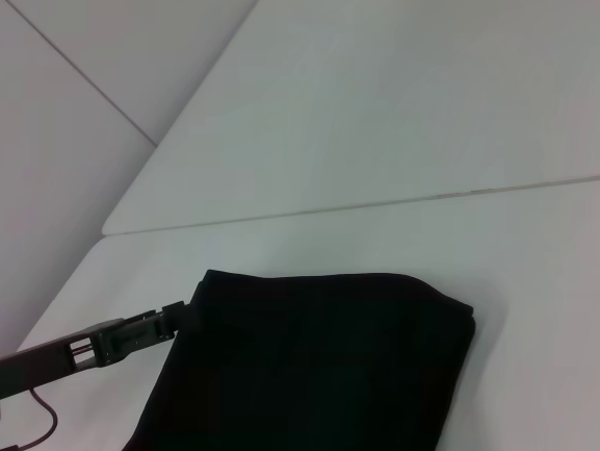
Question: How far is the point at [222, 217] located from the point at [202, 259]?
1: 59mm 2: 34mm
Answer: 1

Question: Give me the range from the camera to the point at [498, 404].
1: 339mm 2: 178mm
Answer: 1

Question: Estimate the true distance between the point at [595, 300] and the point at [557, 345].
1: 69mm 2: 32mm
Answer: 2

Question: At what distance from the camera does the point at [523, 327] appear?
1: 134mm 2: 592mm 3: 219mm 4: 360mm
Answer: 4

